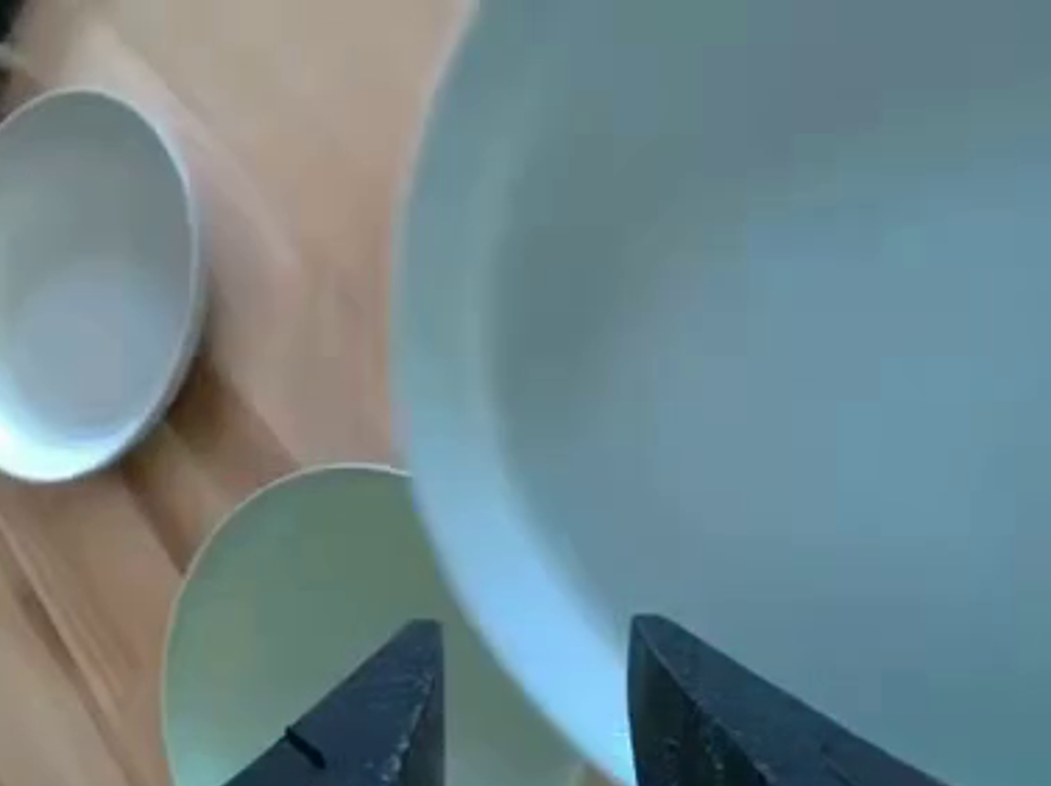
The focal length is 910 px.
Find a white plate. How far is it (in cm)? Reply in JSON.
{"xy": [65, 260], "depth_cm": 48.1}
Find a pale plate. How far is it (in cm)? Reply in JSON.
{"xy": [313, 575], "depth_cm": 38.9}
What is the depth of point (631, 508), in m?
0.185
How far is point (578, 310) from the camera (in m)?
0.185
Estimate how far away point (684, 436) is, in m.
0.188
